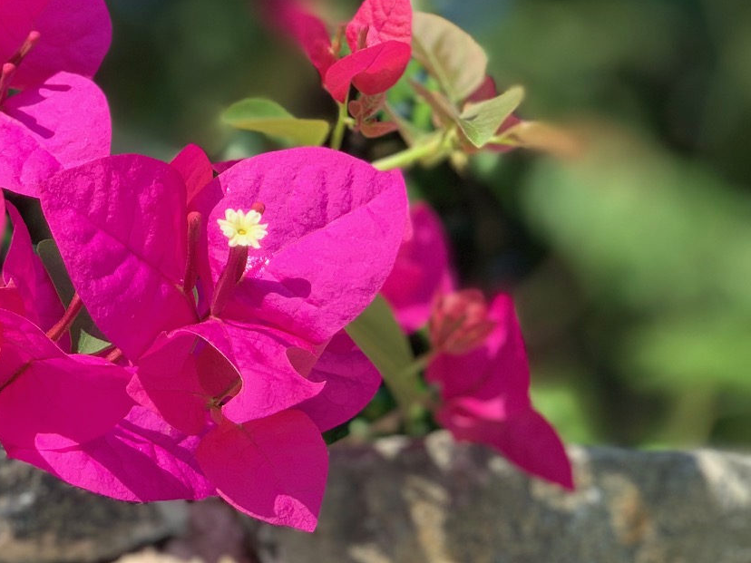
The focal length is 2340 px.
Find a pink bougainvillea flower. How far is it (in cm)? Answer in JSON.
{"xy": [234, 302], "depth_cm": 31.9}
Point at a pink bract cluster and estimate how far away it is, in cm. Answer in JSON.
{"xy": [130, 237], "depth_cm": 31.6}
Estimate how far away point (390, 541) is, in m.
0.412
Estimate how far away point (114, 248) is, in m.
0.315
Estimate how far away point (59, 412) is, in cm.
31.4
